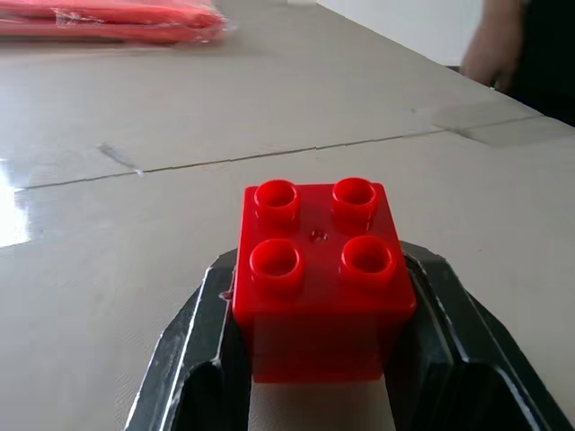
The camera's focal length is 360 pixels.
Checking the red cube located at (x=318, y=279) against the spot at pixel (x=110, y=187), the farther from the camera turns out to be the spot at pixel (x=110, y=187).
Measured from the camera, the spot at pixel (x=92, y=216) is 5.5 in away.
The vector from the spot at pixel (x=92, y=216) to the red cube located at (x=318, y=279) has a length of 4.4 in.
